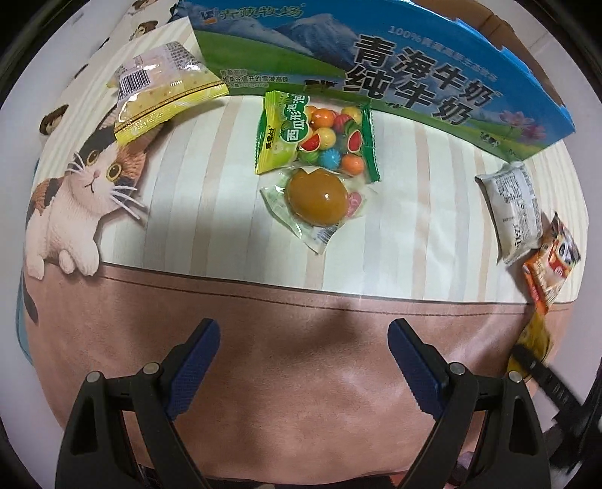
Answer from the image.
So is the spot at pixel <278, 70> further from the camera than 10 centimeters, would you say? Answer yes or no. Yes.
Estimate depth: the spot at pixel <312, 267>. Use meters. 0.186 meters.
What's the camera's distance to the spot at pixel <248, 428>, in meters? 0.181 meters.
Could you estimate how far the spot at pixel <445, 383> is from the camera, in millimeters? 62 millimeters.
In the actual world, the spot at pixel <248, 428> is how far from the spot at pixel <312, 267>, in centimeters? 17.7 centimeters.
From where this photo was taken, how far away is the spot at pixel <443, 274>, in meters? 0.196 meters.
